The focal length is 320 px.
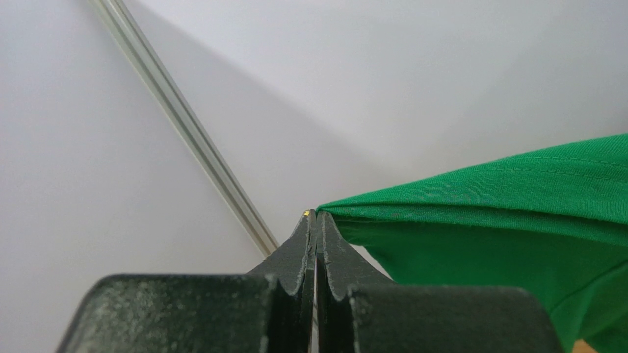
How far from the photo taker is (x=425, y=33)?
464 mm

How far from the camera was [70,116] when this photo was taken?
0.46 meters

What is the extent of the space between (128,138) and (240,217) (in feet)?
0.80

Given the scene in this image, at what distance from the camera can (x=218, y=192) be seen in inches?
24.14

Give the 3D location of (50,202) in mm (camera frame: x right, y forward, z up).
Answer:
(-379, 445, -33)

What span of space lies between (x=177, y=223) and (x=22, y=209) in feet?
0.67

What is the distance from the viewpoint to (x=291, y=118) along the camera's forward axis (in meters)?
0.55

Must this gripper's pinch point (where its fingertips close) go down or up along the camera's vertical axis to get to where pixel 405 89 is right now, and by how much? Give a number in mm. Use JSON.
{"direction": "up", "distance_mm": 161}

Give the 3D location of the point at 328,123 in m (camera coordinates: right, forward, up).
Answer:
(0.017, 0.547, 0.097)

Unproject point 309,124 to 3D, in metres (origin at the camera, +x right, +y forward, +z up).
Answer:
(-0.016, 0.553, 0.095)

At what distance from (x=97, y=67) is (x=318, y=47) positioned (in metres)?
0.34

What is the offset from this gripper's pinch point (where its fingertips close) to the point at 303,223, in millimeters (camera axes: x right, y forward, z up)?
(-5, -23, 2)

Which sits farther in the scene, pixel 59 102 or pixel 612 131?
pixel 612 131

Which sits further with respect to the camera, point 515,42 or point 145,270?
point 145,270

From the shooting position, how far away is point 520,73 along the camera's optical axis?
47.1 cm

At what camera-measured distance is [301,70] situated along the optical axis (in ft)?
1.68

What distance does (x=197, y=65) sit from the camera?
1.741ft

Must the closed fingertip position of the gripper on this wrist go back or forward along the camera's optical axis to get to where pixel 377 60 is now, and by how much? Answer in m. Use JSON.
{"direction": "forward", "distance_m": 0.340}

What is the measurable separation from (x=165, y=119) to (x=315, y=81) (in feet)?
0.88

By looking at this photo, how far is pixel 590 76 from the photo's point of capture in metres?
0.46

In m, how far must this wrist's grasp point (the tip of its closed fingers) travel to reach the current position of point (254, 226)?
0.53

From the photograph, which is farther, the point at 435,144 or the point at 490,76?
the point at 435,144

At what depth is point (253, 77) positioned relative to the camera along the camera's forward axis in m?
0.53

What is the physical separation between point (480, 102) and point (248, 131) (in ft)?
1.28

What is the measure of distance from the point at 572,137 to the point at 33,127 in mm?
802
